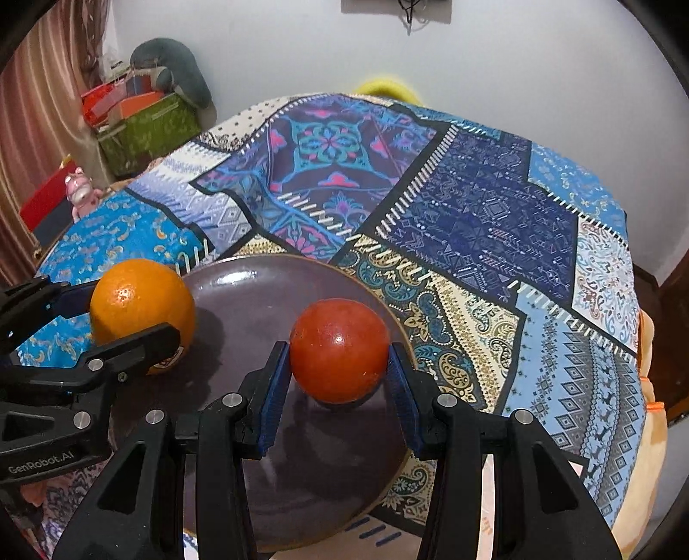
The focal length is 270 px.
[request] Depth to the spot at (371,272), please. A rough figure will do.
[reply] 8 in.
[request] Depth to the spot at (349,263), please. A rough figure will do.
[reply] 9 in.
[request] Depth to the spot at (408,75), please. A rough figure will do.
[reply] 30 in.
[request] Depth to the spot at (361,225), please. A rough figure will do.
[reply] 9 in.
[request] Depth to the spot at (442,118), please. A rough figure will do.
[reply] 13 in.
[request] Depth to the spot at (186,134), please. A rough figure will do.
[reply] 43 in.
